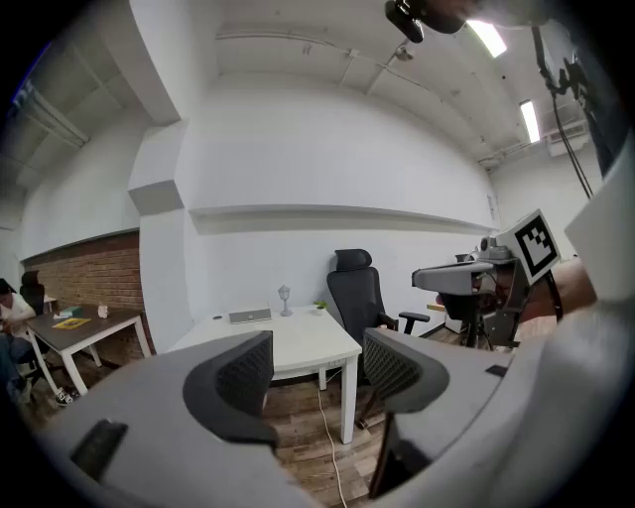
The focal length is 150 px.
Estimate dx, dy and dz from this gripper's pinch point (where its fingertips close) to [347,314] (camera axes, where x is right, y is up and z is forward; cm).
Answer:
(19.5, -35.8, 88.3)

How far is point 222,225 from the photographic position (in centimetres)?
99.8

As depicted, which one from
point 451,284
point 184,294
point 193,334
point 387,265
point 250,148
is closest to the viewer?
point 451,284

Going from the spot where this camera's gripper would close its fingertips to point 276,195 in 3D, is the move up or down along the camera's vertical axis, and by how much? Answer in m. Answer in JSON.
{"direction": "up", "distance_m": 0.456}

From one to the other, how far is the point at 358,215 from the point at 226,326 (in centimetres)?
128.8

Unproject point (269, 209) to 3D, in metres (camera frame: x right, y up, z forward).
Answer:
(-0.363, 0.335, 1.046)

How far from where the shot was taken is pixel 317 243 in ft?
3.889

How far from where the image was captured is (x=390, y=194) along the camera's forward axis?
1203 millimetres

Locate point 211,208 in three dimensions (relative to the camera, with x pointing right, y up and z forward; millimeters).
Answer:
(-725, 316, 866)

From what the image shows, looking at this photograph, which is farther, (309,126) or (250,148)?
(309,126)

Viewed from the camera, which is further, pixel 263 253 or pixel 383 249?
pixel 383 249

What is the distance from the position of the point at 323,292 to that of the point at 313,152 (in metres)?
1.119

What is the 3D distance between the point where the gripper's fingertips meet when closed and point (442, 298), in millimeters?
156

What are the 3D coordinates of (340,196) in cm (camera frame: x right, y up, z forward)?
(16.6, 43.9, 107.4)

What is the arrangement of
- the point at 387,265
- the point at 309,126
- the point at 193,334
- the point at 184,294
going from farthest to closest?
the point at 387,265 → the point at 309,126 → the point at 184,294 → the point at 193,334

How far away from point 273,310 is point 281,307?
65 mm

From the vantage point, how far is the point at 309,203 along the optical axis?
3.324 feet

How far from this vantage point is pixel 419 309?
148.7cm

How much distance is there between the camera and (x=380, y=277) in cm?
133.9

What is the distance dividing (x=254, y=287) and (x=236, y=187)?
0.726 metres

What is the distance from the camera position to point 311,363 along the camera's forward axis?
0.457 metres

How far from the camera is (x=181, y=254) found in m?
0.753

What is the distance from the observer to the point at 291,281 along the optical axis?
1.126 metres

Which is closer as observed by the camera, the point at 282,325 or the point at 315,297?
the point at 282,325

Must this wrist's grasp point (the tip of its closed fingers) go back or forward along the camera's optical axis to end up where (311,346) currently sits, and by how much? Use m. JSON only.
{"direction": "forward", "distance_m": 0.441}

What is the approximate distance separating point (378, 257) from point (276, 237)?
921 mm

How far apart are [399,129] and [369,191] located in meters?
1.087
